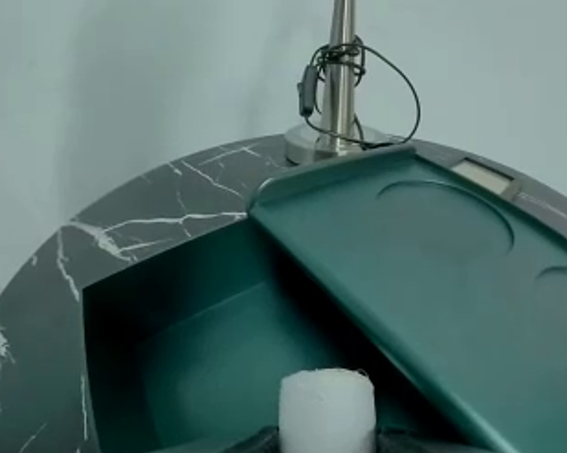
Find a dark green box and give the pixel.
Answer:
[175,349]

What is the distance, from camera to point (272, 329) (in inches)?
6.28

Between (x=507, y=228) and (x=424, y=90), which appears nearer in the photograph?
(x=507, y=228)

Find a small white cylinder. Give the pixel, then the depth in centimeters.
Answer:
[327, 446], 7.8 centimeters

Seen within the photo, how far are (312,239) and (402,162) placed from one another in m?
0.106

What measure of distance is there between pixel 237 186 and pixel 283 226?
0.677 feet

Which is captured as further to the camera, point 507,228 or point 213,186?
point 213,186

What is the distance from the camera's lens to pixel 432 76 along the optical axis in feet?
1.637

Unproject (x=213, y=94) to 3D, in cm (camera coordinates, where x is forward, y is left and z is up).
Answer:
(61.5, 15.9, 29.7)

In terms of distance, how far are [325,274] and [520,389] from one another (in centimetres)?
8.9

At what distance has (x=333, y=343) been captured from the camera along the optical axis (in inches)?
5.80

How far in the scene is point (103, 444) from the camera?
0.229ft

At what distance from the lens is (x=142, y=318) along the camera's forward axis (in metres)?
0.152

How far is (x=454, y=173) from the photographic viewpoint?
0.173m

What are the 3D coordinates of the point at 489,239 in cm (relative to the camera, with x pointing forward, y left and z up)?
(12.4, -11.0, -0.2)

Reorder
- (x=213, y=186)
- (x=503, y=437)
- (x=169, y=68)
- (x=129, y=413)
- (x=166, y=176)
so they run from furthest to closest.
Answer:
1. (x=169, y=68)
2. (x=166, y=176)
3. (x=213, y=186)
4. (x=129, y=413)
5. (x=503, y=437)

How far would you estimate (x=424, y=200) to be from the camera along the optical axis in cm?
15.5

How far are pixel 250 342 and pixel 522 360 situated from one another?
0.140m

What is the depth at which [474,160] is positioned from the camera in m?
0.388
